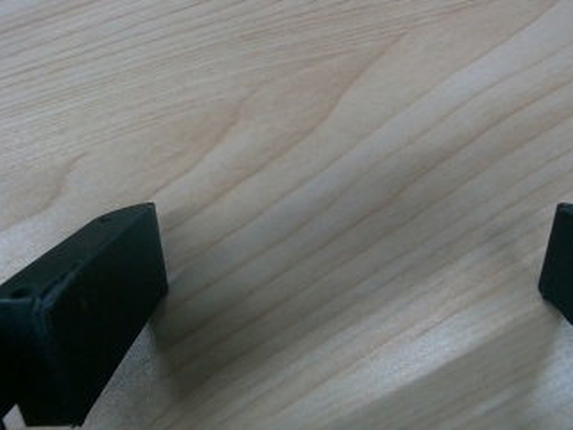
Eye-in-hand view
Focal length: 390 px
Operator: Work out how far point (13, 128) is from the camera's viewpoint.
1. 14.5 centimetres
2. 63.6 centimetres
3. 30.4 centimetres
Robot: 1
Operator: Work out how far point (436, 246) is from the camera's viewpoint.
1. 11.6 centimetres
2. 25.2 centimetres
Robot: 1
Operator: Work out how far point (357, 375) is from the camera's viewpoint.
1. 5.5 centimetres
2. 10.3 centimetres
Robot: 2
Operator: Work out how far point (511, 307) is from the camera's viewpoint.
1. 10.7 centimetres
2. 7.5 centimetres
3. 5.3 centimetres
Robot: 1
